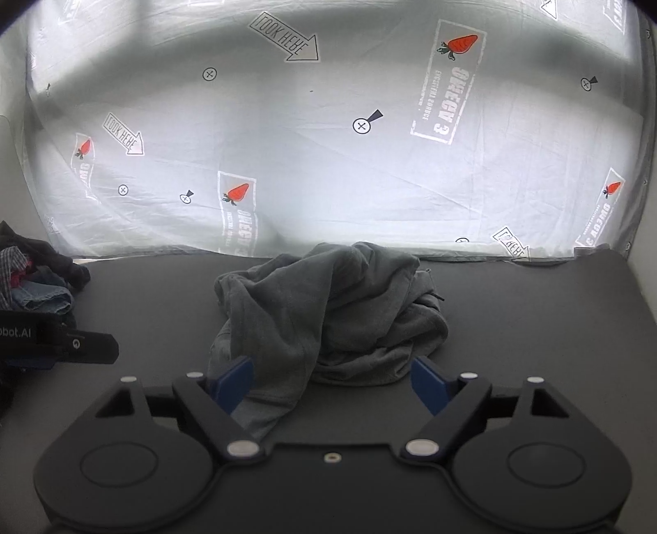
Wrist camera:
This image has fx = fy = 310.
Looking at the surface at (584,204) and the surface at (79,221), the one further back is the surface at (79,221).
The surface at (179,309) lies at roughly 518 mm from the camera.
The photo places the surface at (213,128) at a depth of 491 mm.
